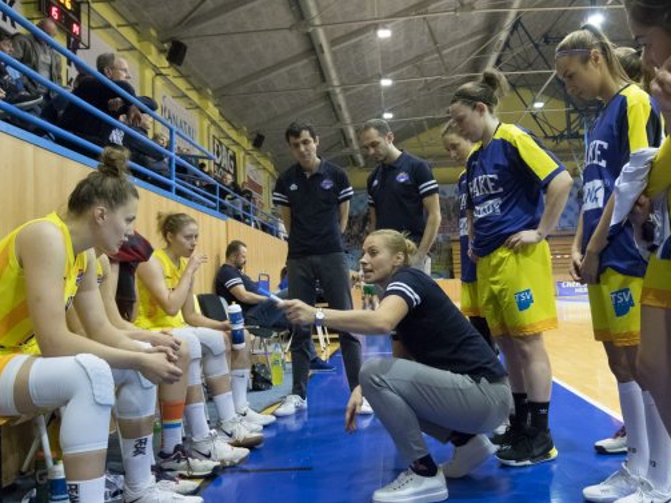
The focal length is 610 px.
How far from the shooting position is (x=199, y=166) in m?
9.52

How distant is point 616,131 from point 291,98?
1243 cm

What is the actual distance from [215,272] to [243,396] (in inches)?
109

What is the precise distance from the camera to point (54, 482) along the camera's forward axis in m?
1.98

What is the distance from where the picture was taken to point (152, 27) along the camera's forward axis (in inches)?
388

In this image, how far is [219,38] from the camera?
10.4 meters

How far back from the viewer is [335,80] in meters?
13.2

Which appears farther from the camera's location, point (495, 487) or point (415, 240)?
point (415, 240)

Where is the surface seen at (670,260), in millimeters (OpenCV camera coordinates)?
(888, 25, 1579)

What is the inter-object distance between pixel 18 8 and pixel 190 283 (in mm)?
5431

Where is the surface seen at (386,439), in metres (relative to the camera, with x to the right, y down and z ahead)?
(0.27, 1.01, 3.28)

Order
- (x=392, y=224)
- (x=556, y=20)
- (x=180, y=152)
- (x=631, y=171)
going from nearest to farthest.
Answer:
1. (x=631, y=171)
2. (x=392, y=224)
3. (x=180, y=152)
4. (x=556, y=20)

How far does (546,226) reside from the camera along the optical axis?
2.72 m

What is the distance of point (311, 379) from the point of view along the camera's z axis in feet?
18.4

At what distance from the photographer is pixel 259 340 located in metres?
5.81

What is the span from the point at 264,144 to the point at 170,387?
50.9 ft

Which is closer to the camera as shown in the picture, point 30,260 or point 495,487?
point 30,260

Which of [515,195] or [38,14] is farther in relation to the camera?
[38,14]

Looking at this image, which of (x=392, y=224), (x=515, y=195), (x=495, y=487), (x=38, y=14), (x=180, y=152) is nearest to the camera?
(x=495, y=487)

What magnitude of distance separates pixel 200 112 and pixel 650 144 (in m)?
11.8

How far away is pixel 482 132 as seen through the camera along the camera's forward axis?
116 inches

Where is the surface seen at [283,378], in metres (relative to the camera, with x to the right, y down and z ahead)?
(-0.49, 1.20, 5.85)

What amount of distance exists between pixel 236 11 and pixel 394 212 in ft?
22.5
